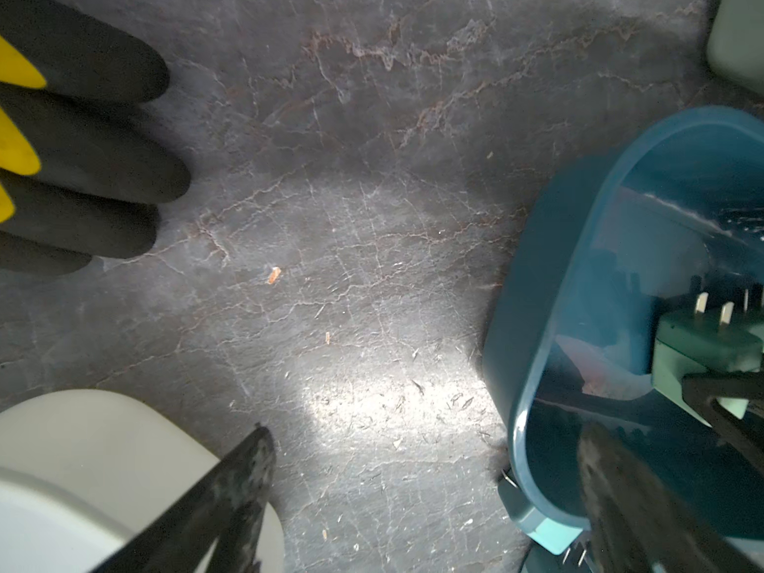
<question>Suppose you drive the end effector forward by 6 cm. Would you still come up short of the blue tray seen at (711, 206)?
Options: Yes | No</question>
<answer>Yes</answer>
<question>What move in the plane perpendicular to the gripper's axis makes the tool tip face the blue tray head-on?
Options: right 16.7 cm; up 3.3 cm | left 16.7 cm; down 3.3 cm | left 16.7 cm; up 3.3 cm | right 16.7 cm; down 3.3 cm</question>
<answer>right 16.7 cm; up 3.3 cm</answer>
